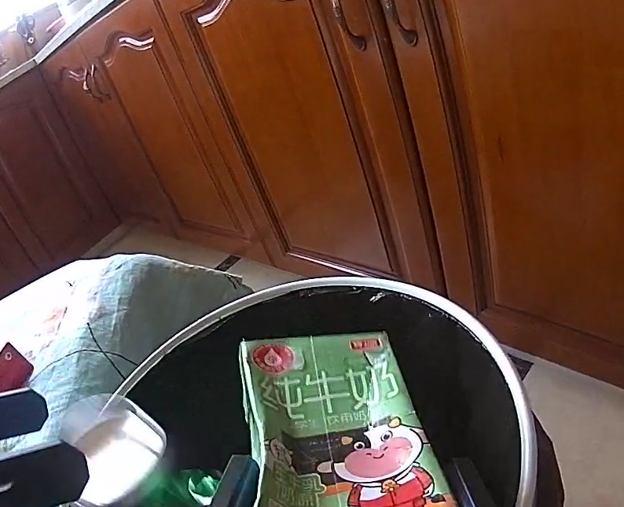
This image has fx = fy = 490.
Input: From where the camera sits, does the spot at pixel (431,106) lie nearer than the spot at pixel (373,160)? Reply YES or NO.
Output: YES
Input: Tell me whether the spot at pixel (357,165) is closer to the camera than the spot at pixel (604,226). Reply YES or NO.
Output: NO
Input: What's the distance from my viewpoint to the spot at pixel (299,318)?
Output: around 24.5 centimetres
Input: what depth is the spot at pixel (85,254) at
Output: around 163.2 centimetres
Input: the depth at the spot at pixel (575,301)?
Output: around 58.3 centimetres
